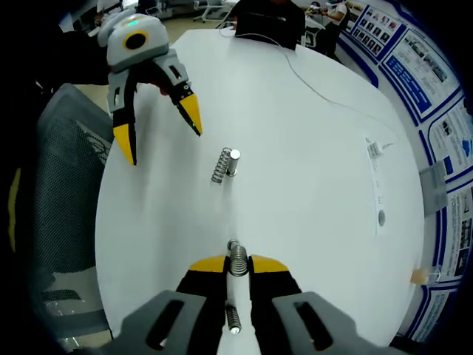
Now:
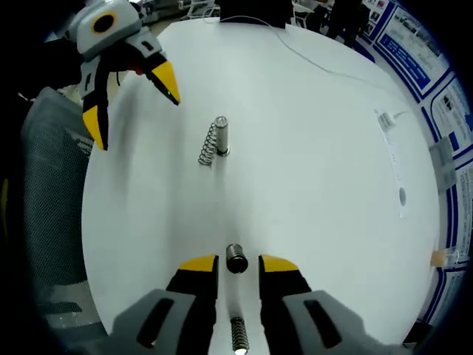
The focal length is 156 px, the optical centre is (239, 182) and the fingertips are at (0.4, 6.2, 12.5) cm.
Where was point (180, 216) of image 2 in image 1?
[193, 223]
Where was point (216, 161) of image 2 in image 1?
[225, 179]
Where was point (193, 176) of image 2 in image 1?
[205, 191]
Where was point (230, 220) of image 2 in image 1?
[233, 227]
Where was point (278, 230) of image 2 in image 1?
[269, 237]
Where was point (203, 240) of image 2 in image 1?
[208, 243]
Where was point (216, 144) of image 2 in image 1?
[226, 166]
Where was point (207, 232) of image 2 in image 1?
[213, 236]
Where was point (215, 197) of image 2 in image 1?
[222, 209]
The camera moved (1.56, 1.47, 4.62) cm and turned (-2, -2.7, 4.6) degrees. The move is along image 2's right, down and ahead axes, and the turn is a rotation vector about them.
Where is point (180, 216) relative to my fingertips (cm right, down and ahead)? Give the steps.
Same point in image 1: (193, 223)
Lens distortion: too large to triangulate
Depth by eye ≈ 15.6 cm
Right of the camera ≈ -6.3 cm
Down from the camera ≈ 3.6 cm
Offset = (right, down, depth) - fingertips = (-6.3, 3.6, 15.6) - (0.4, 6.2, 12.5) = (-6.7, -2.6, 3.1) cm
Between the fingers? no
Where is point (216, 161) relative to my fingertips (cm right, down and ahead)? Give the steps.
Same point in image 1: (225, 179)
Lens distortion: small
With the camera's turn undone = (225, 179) rotated by (2, 2.7, -4.6) degrees = (232, 174)
Shift in x = 232 - 216 = 16 px
Pixels from centre = 232 - 239 = -7 px
Depth = (focal length · move right - pixels from centre · move ahead) / shift = (156 · 1.56 - (-7) · 4.62) / 16 = (243.36 - (-32.34)) / 16 = 275.7 / 16 = 17.2 cm
Right of the camera = (x - centre x) · depth / focal length = (216 - 239) · 17.2 / 156 = -2.5 cm
Down from the camera = (y - centre y) · depth / focal length = (161 - 182) · 17.2 / 156 = -2.3 cm
Offset = (right, down, depth) - fingertips = (-2.5, -2.3, 17.2) - (0.4, 6.2, 12.5) = (-2.9, -8.5, 4.7) cm
Between the fingers? no
